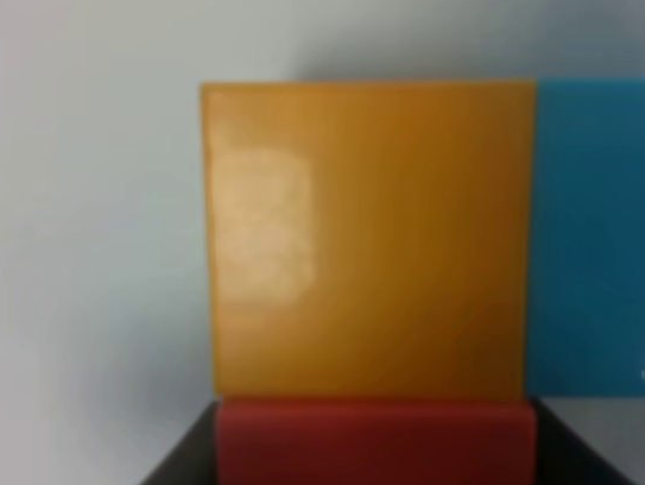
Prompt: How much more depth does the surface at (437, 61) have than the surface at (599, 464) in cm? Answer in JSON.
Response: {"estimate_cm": 5.7}

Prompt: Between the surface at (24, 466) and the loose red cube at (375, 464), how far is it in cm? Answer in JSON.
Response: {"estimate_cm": 10.5}

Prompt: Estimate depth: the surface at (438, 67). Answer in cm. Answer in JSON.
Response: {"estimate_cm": 15.4}

